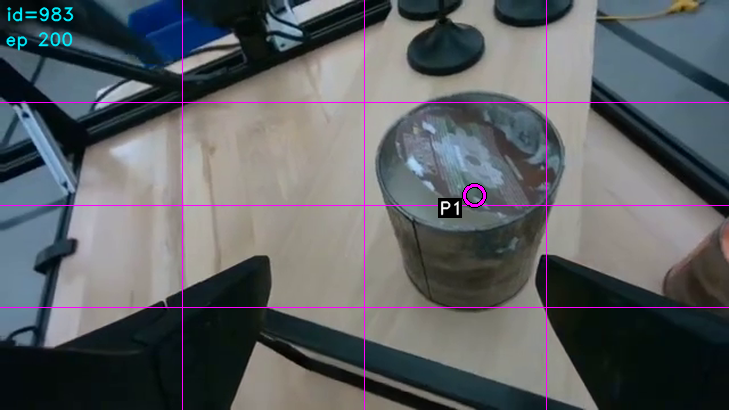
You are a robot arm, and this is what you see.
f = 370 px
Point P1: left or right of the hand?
Right.
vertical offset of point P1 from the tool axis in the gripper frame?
Up: 0.4 inches.
